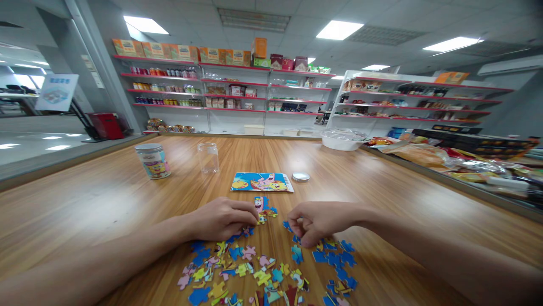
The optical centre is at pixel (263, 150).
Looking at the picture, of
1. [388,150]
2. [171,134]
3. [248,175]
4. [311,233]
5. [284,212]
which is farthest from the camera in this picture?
[171,134]

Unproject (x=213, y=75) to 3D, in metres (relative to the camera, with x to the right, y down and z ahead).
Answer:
(-0.867, -1.749, 2.314)

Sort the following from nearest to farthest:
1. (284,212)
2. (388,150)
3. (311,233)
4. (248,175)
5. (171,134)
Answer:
(311,233), (284,212), (248,175), (388,150), (171,134)

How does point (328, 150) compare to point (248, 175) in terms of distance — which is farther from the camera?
point (328, 150)

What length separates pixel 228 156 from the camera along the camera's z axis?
561 millimetres

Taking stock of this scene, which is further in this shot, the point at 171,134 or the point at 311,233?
the point at 171,134

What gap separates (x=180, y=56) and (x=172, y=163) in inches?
101.83

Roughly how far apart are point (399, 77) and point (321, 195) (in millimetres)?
3511

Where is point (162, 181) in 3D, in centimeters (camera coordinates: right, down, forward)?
(-28.3, 11.3, 37.3)

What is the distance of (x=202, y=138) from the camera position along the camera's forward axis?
79.3 cm

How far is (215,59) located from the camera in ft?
6.84

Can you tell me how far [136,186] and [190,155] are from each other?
23.7cm

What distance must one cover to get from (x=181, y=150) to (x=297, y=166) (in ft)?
1.73

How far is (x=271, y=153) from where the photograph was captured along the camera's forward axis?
622 mm

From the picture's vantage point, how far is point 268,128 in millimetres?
2936

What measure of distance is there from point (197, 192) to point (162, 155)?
0.553 ft

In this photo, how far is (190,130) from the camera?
2840 millimetres

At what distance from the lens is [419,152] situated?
24.31 inches

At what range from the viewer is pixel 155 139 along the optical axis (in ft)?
2.40

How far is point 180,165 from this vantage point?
17.94 inches

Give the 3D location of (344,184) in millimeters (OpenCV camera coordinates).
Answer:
(250, 133, 404)

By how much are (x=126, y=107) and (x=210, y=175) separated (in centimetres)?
322.3
